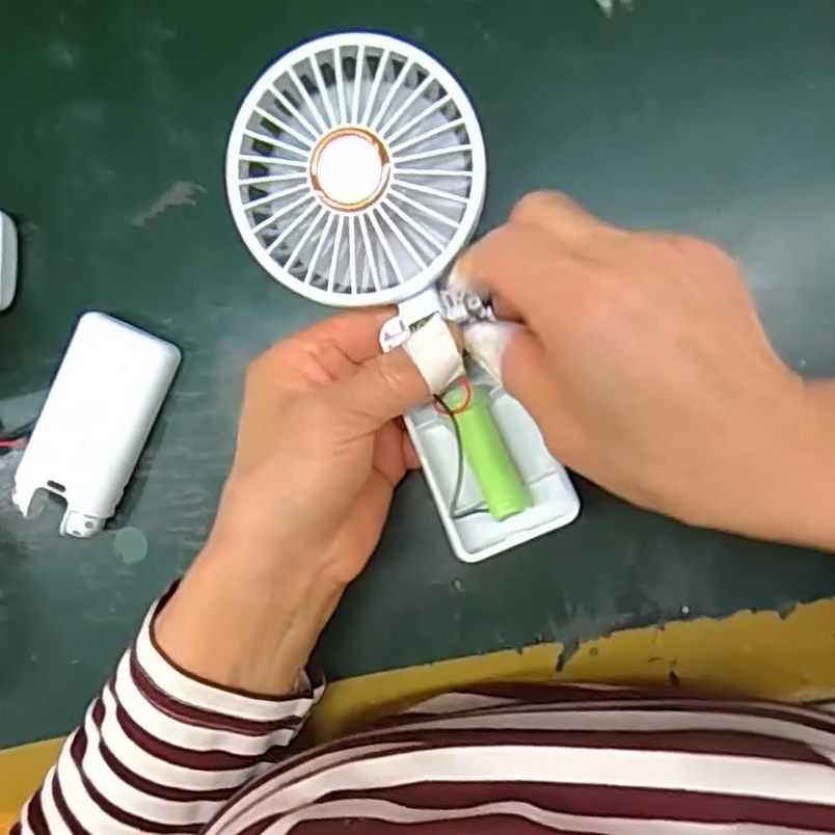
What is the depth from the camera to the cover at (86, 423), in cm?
30.2
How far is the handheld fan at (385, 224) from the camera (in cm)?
24.3
